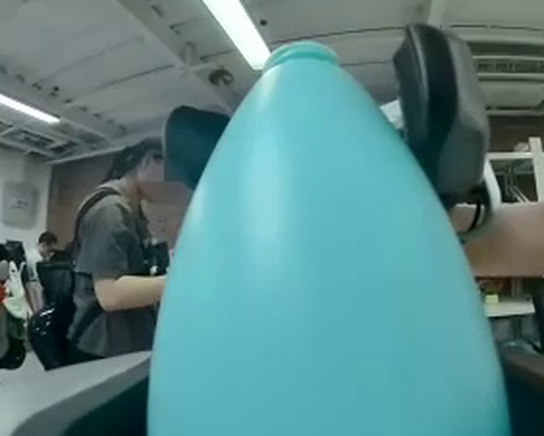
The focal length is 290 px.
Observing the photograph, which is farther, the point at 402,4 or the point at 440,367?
the point at 402,4

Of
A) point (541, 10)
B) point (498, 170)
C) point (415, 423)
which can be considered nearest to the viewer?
point (415, 423)

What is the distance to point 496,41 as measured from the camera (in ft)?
5.970

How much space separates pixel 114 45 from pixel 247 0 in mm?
1310

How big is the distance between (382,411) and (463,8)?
9.032ft

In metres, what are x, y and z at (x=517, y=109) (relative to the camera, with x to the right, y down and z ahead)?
(2.873, -1.312, 2.569)

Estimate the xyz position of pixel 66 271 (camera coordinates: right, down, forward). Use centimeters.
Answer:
(-173.5, 44.5, 224.6)

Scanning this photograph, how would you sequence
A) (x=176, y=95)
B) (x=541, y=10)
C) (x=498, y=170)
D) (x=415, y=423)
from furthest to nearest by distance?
(x=176, y=95) → (x=498, y=170) → (x=541, y=10) → (x=415, y=423)

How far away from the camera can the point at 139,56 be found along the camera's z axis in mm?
2493

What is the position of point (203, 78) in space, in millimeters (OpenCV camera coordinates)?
(-660, -1283, 2546)

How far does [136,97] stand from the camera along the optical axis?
3.216 metres

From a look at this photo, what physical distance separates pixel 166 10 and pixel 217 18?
0.698 metres

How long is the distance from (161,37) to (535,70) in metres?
3.456

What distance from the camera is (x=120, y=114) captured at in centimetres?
360.0

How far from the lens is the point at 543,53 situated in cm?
183.5

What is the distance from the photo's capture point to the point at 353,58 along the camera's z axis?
2.482 meters

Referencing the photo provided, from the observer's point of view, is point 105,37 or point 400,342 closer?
point 400,342

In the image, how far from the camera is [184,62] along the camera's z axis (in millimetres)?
2348

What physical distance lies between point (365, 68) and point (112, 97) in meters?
2.871

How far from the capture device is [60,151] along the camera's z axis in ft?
13.514

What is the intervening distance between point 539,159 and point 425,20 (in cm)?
161.8

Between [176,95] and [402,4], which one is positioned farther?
[176,95]

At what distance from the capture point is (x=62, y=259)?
2378 mm
